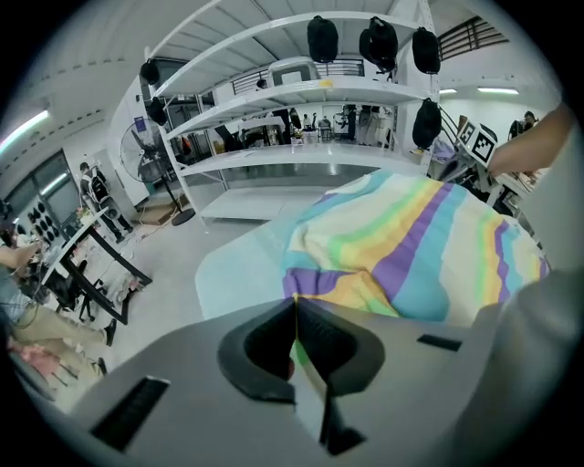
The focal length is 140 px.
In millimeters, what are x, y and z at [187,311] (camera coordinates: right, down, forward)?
(-722, 540, 720)

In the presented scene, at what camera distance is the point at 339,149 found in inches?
35.51

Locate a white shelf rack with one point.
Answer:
(301, 91)

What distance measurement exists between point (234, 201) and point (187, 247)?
709mm

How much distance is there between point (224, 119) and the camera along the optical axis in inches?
42.03

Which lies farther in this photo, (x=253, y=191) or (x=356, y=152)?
(x=253, y=191)

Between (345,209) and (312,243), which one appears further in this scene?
(345,209)

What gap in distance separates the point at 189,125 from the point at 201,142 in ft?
16.336

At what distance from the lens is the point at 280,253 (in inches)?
5.82

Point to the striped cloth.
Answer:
(411, 245)

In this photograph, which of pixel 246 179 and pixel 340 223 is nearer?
pixel 340 223

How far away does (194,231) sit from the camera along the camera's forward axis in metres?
1.422

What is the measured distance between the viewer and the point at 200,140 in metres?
3.978

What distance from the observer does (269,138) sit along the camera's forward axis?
8.690ft

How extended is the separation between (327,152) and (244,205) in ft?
3.050

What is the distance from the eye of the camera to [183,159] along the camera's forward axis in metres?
3.663

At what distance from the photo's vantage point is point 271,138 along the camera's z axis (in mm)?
2643

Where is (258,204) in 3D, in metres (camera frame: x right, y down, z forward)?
(-0.343, -0.270, 1.307)

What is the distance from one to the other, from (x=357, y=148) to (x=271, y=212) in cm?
88.8
